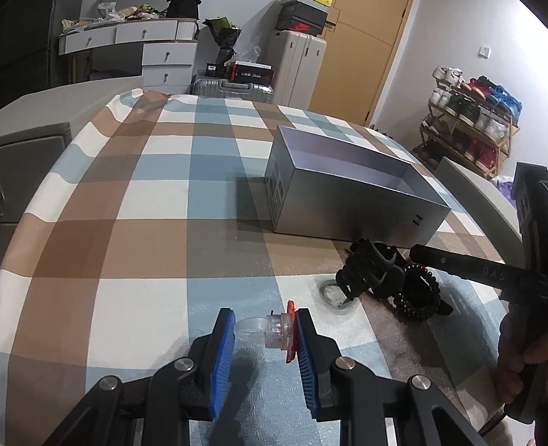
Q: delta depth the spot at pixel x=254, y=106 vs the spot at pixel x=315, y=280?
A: 346 mm
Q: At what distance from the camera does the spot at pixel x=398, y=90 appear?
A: 2052 mm
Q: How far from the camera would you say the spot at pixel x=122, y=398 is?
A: 54 mm
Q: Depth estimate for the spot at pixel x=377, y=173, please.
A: 301 mm
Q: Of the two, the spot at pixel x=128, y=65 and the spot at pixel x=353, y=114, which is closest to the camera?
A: the spot at pixel x=128, y=65
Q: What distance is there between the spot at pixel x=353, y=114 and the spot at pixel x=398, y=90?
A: 546 mm
